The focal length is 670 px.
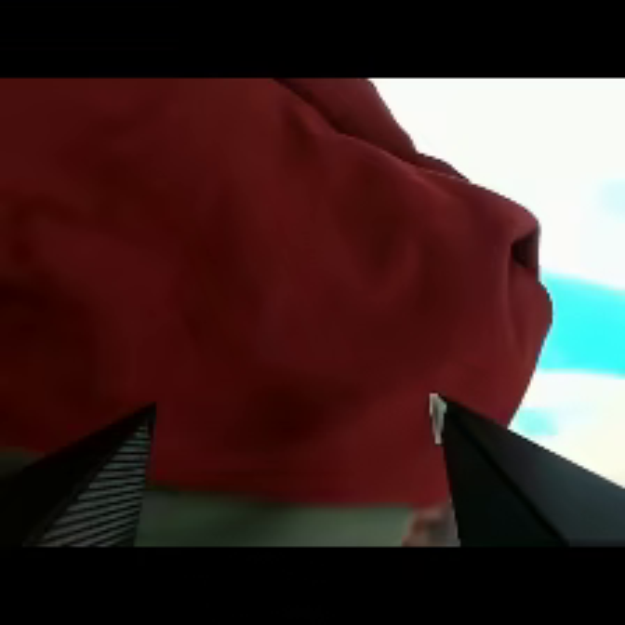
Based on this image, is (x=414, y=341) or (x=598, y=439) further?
(x=598, y=439)

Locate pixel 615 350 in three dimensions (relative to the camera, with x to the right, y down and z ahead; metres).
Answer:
(0.158, 0.013, 0.327)

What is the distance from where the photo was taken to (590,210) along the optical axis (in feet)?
1.056

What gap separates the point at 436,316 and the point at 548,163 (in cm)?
13.1

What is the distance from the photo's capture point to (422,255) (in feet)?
0.792

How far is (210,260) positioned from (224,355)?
0.108 ft

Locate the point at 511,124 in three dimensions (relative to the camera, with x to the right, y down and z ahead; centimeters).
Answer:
(10.6, -9.6, 32.1)

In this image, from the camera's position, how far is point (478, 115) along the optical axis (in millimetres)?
322

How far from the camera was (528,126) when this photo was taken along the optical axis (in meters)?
0.321

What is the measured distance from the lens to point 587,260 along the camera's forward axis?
32.4 centimetres

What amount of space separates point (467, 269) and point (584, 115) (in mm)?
135

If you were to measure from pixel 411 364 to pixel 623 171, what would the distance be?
0.545 ft

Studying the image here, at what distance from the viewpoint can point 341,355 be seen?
23.5 centimetres

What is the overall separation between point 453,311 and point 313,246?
5.5 centimetres

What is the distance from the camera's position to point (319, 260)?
236 millimetres

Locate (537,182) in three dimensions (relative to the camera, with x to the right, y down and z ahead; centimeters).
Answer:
(11.8, -6.8, 32.2)

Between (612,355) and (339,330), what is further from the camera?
(612,355)

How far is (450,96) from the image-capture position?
0.322 m

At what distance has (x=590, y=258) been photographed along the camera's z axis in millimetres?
323

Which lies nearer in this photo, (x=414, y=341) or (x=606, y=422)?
(x=414, y=341)

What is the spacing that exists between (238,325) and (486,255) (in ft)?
0.303
